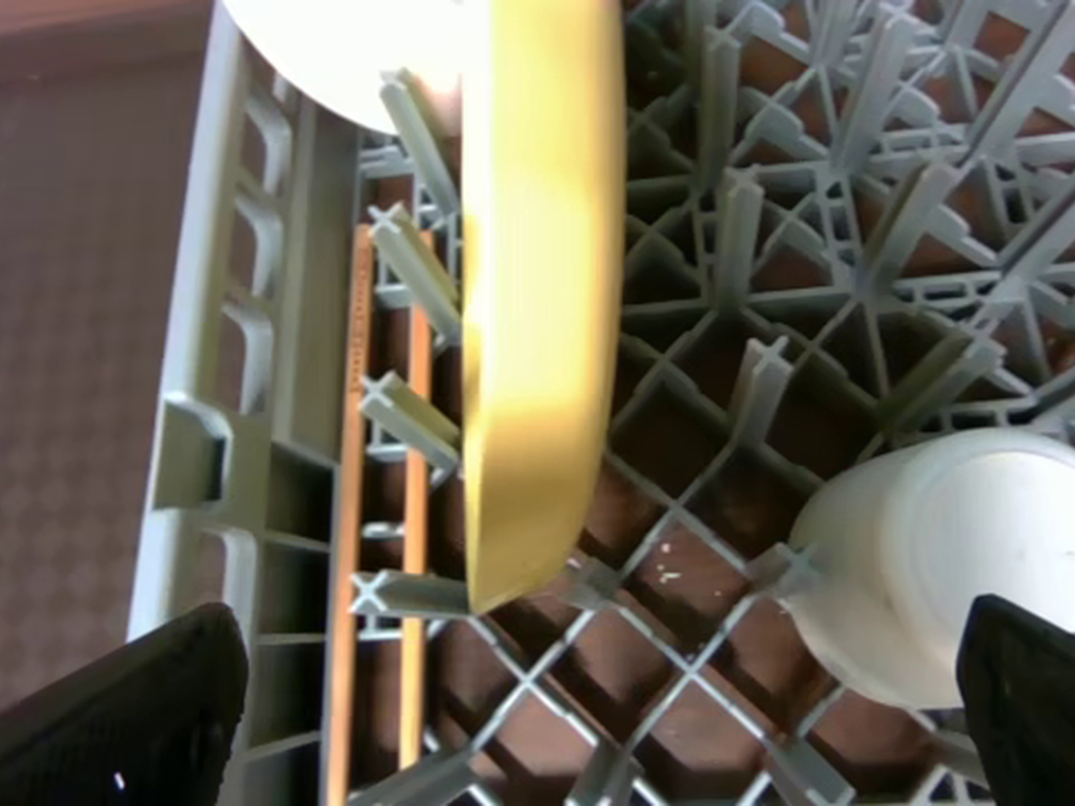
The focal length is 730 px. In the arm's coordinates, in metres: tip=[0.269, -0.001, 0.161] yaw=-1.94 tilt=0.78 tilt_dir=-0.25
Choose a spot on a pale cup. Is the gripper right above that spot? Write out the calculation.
Pale cup: at (977, 558)
Spot straight below the gripper: (646, 662)
Gap right in the picture ~ 0.075 m
Gap up in the picture ~ 0.020 m
Picture right, in the arm's axes = (cos(yaw), sin(yaw)) = (cos(-1.94), sin(-1.94)) = (-0.361, -0.933)
Picture up, in the arm's axes = (-sin(yaw), cos(yaw)) = (0.933, -0.361)
Move = gap right * picture right + gap up * picture up = 0.075 * (-0.361, -0.933) + 0.020 * (0.933, -0.361) = (-0.008, -0.077) m
Target = tip + move = (0.269, -0.001) + (-0.008, -0.077) = (0.261, -0.078) m
Distance to move = sqrt((-0.008)**2 + (-0.077)**2) = 0.077 m
Lined up (within 0.02 m)? 0.077 >= 0.02, so no
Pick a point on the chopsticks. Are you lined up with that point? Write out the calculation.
Chopsticks: at (415, 511)
Spot straight below the gripper: (646, 662)
Gap right in the picture ~ -0.081 m
Gap up in the picture ~ 0.050 m
Picture right, in the arm's axes = (cos(yaw), sin(yaw)) = (cos(-1.94), sin(-1.94)) = (-0.361, -0.933)
Picture up, in the arm's axes = (-sin(yaw), cos(yaw)) = (0.933, -0.361)
Move = gap right * picture right + gap up * picture up = -0.081 * (-0.361, -0.933) + 0.050 * (0.933, -0.361) = (0.076, 0.058) m
Target = tip + move = (0.269, -0.001) + (0.076, 0.058) = (0.345, 0.057) m
Distance to move = sqrt(0.076**2 + 0.058**2) = 0.096 m
Lined up (within 0.02 m)? 0.096 >= 0.02, so no
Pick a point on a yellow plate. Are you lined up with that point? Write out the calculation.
Yellow plate: at (538, 292)
Spot straight below the gripper: (646, 662)
Gap right in the picture ~ -0.007 m
Gap up in the picture ~ 0.053 m
Picture right, in the arm's axes = (cos(yaw), sin(yaw)) = (cos(-1.94), sin(-1.94)) = (-0.361, -0.933)
Picture up, in the arm's axes = (-sin(yaw), cos(yaw)) = (0.933, -0.361)
Move = gap right * picture right + gap up * picture up = -0.007 * (-0.361, -0.933) + 0.053 * (0.933, -0.361) = (0.052, -0.013) m
Target = tip + move = (0.269, -0.001) + (0.052, -0.013) = (0.321, -0.014) m
Distance to move = sqrt(0.052**2 + (-0.013)**2) = 0.054 m
Lined up (within 0.02 m)? 0.054 >= 0.02, so no
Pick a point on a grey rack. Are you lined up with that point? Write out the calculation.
Grey rack: at (213, 336)
Spot straight below the gripper: (646, 662)
Gap right in the picture ~ -0.117 m
Gap up in the picture ~ 0.087 m
Picture right, in the arm's axes = (cos(yaw), sin(yaw)) = (cos(-1.94), sin(-1.94)) = (-0.361, -0.933)
Picture up, in the arm's axes = (-sin(yaw), cos(yaw)) = (0.933, -0.361)
Move = gap right * picture right + gap up * picture up = -0.117 * (-0.361, -0.933) + 0.087 * (0.933, -0.361) = (0.123, 0.078) m
Target = tip + move = (0.269, -0.001) + (0.123, 0.078) = (0.392, 0.077) m
Distance to move = sqrt(0.123**2 + 0.078**2) = 0.146 m
Lined up (within 0.02 m)? 0.146 >= 0.02, so no
